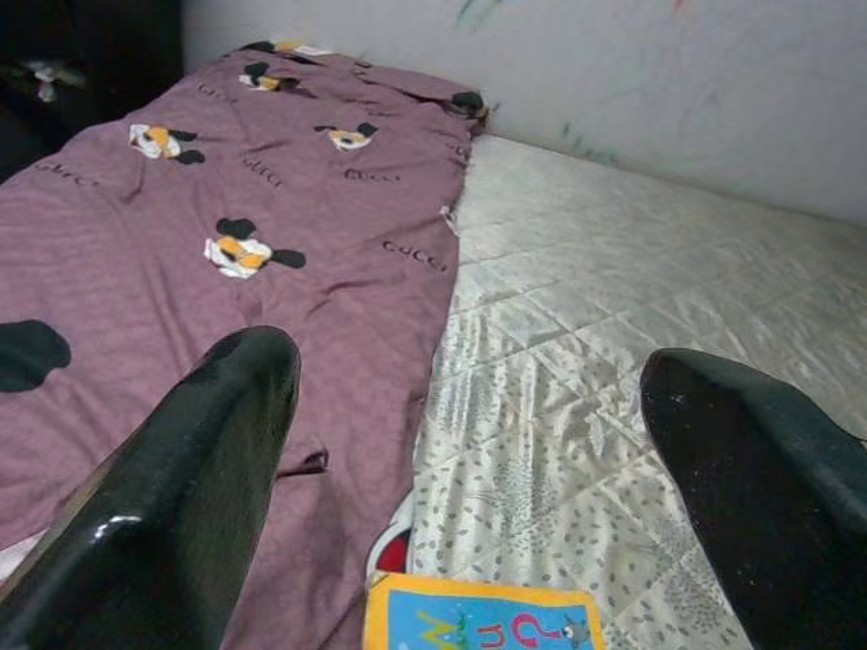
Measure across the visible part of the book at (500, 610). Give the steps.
Real size ≈ 18.0 cm
Endpoints: (367, 610), (598, 610)
Size in pixels = 598 − 367 = 231 px
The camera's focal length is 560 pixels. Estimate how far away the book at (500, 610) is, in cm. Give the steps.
Distance = focal length × real size / size in pixels = 560 × 18.0 / 231 = 43.6 cm
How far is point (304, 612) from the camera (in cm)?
34.6
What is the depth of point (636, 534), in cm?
50.0
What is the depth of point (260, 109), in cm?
104.2
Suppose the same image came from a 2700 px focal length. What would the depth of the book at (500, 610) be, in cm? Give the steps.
Distance = focal length × real size / size in pixels = 2700 × 18.0 / 231 = 210.4 cm
